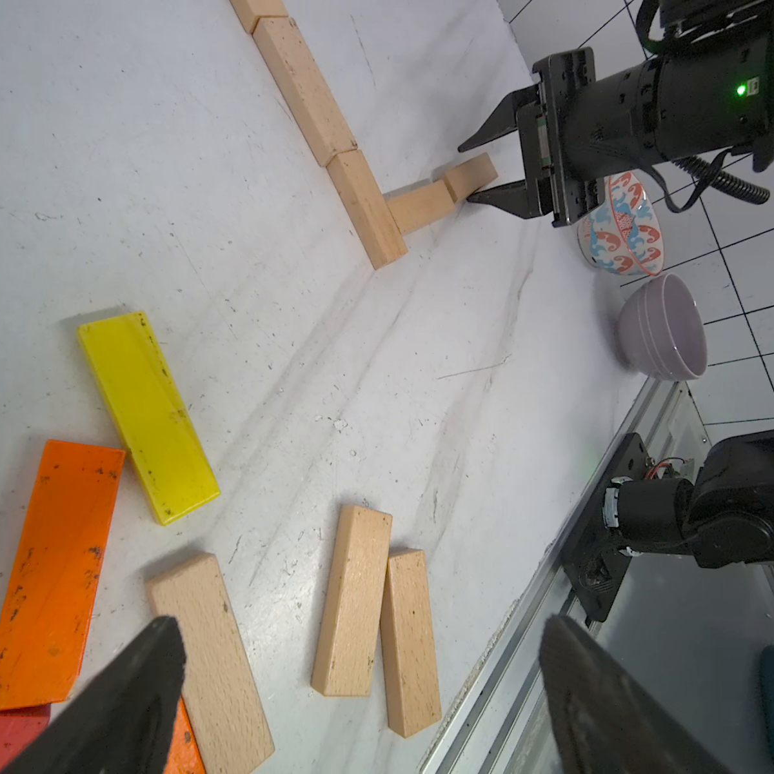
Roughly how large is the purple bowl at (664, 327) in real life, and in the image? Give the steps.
Real size ≈ 10.4 cm
Edge pixels: (649, 280), (668, 380)
Apparent size = √((668 − 649)² + (380 − 280)²) = 102 px
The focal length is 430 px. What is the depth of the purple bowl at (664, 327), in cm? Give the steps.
Depth = focal length × real size / apparent size = 430 × 10.4 / 102 = 43.8 cm
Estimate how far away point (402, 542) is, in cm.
28.0
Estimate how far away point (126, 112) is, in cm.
22.8
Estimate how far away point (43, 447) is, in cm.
18.1
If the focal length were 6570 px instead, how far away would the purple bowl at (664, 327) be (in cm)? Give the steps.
Depth = focal length × real size / apparent size = 6570 × 10.4 / 102 = 669.9 cm
